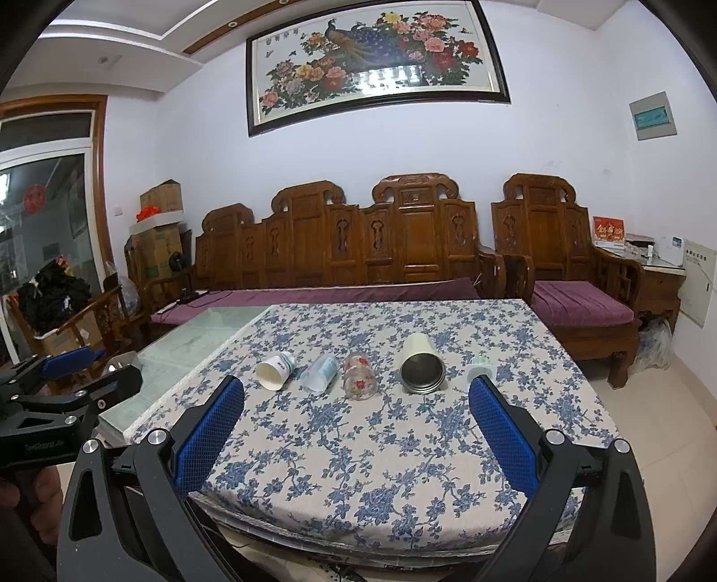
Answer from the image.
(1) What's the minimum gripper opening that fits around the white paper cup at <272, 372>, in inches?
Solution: 2.5 in.
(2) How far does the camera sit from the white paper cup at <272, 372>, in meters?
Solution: 0.556 m.
